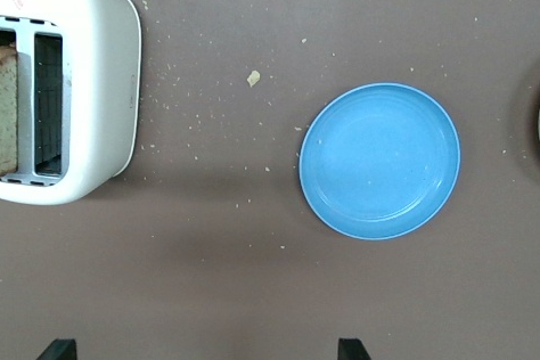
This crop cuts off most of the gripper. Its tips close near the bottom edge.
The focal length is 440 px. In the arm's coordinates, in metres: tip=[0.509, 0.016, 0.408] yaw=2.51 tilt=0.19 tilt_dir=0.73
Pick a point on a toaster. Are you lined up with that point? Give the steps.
Toaster: at (97, 74)
Going straight down, the gripper lands at: (241, 142)
Error right in the picture ≈ -0.126 m
Error up in the picture ≈ 0.093 m
Picture right, in the arm's axes = (cos(yaw), sin(yaw)) = (cos(2.51), sin(2.51)) = (-0.807, 0.590)
Picture up, in the arm's axes = (-sin(yaw), cos(yaw)) = (-0.590, -0.807)
Move = error right × picture right + error up × picture up = -0.126 × (-0.807, 0.590) + 0.093 × (-0.590, -0.807) = (0.047, -0.149) m
New position = tip + move = (0.509, 0.016) + (0.047, -0.149) = (0.556, -0.133) m
Distance to move = √(0.047² + (-0.149)²) = 0.156 m
Lined up (within 0.02 m)? 0.156 ≥ 0.02, so no
